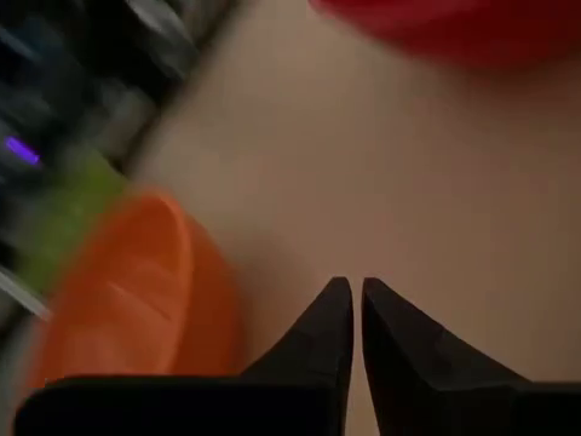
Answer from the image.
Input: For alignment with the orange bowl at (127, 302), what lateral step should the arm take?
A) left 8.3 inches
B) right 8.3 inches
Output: A
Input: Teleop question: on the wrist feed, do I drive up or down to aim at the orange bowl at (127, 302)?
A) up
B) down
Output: B
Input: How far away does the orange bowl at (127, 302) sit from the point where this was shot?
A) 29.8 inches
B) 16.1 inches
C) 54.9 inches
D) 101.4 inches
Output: B
